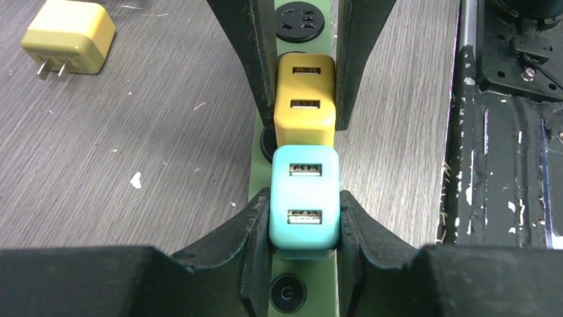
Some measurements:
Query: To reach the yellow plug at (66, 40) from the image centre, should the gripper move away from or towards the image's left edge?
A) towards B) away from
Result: A) towards
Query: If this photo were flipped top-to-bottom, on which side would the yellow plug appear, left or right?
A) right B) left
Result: B) left
